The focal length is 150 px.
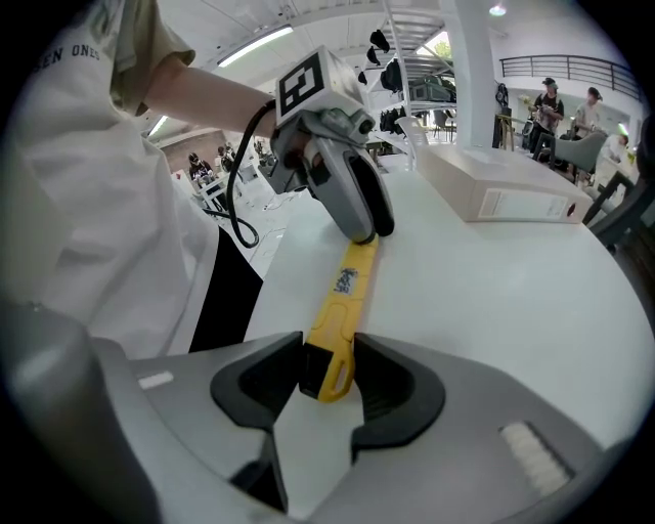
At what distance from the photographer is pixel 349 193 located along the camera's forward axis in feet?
0.381

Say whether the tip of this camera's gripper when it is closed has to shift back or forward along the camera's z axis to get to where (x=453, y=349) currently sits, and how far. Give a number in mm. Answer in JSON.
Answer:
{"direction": "back", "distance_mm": 21}

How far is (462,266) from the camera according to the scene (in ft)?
0.419

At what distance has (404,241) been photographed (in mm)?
172

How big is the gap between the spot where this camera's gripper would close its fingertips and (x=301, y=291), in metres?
0.061

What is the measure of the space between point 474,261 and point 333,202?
0.155 meters

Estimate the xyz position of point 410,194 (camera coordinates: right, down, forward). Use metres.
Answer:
(0.135, -0.109, 0.237)

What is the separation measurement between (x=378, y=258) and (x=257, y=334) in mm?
149

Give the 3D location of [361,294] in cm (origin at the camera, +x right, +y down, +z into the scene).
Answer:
(2.3, 2.8, 11.8)

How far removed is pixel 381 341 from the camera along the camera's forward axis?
0.074m

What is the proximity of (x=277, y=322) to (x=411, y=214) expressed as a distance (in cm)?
21.8

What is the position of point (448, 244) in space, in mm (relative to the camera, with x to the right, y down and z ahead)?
(132, -16, 150)

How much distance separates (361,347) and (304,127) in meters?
0.166

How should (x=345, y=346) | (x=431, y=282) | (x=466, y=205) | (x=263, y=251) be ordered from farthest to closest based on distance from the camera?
(x=263, y=251) → (x=466, y=205) → (x=431, y=282) → (x=345, y=346)

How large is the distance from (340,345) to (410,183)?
30.5 centimetres

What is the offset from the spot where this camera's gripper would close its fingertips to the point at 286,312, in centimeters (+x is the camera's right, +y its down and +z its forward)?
(-4.0, 0.1, 3.9)

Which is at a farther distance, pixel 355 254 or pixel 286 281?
pixel 286 281

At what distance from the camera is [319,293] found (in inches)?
5.96

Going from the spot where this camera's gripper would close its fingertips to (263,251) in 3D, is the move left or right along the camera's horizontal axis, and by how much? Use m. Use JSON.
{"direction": "left", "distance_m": 0.766}

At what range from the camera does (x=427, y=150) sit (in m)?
0.227

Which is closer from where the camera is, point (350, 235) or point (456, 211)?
point (350, 235)

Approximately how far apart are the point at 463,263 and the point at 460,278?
0.021 meters

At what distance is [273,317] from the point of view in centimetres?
14.4

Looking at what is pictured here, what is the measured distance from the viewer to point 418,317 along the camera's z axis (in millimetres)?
111

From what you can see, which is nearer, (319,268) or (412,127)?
(319,268)

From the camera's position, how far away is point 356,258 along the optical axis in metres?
0.137

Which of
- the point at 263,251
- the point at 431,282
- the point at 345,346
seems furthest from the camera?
the point at 263,251
